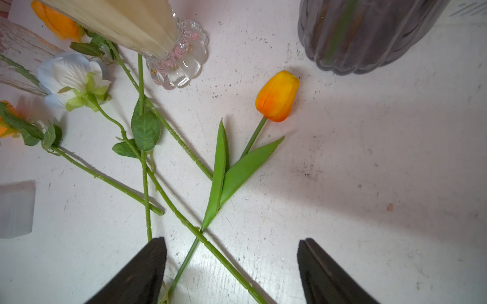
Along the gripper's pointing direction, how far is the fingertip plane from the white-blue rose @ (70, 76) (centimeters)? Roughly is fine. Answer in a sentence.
Along the gripper's pointing direction, the white-blue rose @ (70, 76) lies ahead of the fingertips by 18 cm.
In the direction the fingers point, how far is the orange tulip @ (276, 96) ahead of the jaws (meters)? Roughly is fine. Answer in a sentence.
Along the gripper's pointing direction, the orange tulip @ (276, 96) lies ahead of the fingertips by 0.10 m.
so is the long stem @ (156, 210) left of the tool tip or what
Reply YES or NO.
YES
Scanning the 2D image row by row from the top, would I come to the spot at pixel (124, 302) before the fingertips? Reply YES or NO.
NO.
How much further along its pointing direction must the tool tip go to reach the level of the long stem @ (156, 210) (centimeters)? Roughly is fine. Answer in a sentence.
Ignoring sideways offset, the long stem @ (156, 210) is ahead of the fingertips along the gripper's axis by 10 cm.
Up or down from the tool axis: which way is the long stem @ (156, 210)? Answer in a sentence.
In the end effector's frame, pointing straight at the long stem @ (156, 210) requires the gripper to move down.
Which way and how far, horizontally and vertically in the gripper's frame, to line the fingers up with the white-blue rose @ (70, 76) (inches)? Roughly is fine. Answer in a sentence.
To center the white-blue rose @ (70, 76) on the tool axis, the gripper moves 9 in to the left and 3 in up.
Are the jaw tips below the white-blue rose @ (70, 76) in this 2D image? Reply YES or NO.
YES.
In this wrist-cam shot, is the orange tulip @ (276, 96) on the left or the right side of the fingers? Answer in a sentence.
The orange tulip @ (276, 96) is positioned to the gripper's right.
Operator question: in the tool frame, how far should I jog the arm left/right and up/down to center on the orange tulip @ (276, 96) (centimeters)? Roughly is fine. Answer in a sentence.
To line the gripper up with the orange tulip @ (276, 96) in its own frame, it should move 4 cm to the right and 6 cm up.
